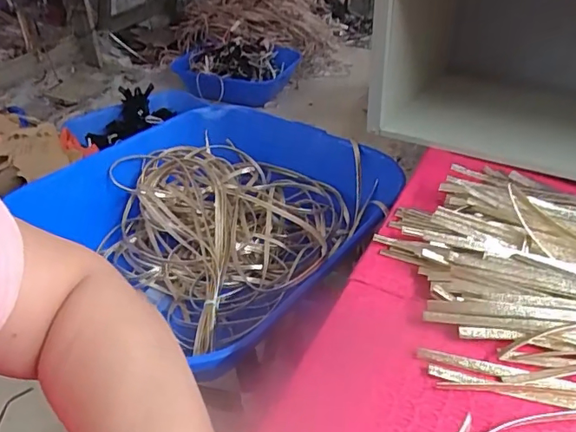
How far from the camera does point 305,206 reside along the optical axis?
1.01 meters

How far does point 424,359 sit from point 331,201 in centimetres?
63.2

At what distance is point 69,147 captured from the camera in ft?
6.59

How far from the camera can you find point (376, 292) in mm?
466

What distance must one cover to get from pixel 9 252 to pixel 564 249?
1.465 feet

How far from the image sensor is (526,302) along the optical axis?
412 millimetres

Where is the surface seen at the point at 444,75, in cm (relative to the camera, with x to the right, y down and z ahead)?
(26.2, -23.4, 84.5)

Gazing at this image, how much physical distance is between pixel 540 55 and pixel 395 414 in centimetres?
56.5

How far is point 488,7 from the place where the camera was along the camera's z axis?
0.62m

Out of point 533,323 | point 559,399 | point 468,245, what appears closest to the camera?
point 559,399

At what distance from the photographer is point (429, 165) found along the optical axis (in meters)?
0.66

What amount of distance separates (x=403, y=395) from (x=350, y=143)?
0.69 meters

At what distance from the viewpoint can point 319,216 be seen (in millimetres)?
965

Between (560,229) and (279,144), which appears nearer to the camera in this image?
(560,229)

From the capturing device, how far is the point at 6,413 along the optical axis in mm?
1231

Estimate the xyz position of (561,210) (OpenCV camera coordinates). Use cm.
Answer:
(26.8, -0.6, 49.4)

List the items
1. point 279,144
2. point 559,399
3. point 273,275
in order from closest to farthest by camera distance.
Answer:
point 559,399 < point 273,275 < point 279,144

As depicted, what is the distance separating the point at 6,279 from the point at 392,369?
28.3 centimetres

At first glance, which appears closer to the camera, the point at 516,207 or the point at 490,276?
the point at 490,276

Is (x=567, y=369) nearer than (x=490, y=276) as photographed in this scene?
Yes

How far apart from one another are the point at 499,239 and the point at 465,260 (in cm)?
4.9

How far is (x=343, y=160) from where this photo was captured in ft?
3.35

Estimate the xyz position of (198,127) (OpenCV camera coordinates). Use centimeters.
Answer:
(-20.6, -20.2, 115.6)
